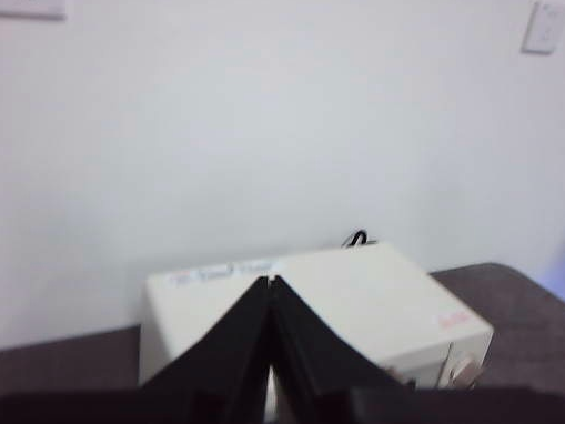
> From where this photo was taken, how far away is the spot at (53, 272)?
0.738m.
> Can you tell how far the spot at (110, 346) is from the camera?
0.790m.
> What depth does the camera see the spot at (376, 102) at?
0.848m.
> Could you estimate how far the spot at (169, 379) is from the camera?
0.083m.
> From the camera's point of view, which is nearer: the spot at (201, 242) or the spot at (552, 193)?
The spot at (201, 242).
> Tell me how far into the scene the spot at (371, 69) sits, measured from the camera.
0.813m.
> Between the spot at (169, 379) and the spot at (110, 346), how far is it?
0.772m.
